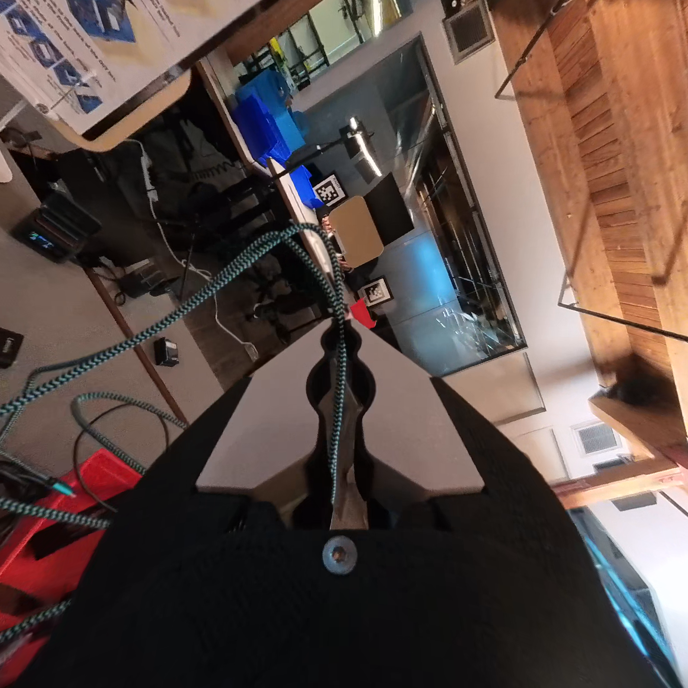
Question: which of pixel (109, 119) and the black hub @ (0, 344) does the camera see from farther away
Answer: Pixel (109, 119) is deeper.

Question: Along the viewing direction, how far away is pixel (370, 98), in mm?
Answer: Looks like 3473 millimeters.

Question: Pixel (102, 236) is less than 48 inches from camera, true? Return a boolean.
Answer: true

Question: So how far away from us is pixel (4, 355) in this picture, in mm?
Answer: Maybe 404 millimeters.

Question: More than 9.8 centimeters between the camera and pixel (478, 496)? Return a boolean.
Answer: false

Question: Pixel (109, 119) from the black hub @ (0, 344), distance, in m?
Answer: About 0.380 meters, straight-line.

